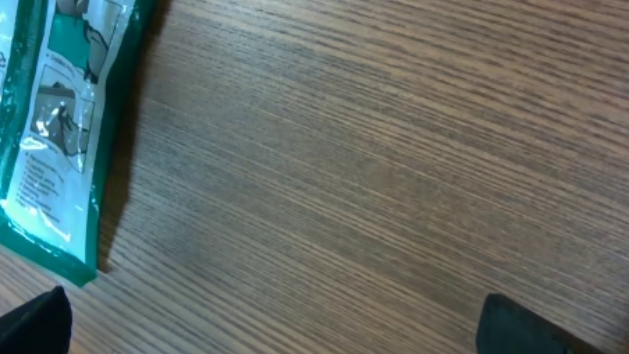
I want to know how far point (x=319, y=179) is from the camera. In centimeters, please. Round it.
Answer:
20 cm.
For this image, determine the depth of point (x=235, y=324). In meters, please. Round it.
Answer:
I'd say 0.23 m.
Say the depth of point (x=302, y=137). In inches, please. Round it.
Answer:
The camera is 8 in from point (x=302, y=137).
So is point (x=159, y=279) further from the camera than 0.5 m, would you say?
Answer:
no
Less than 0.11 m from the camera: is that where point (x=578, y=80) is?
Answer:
no
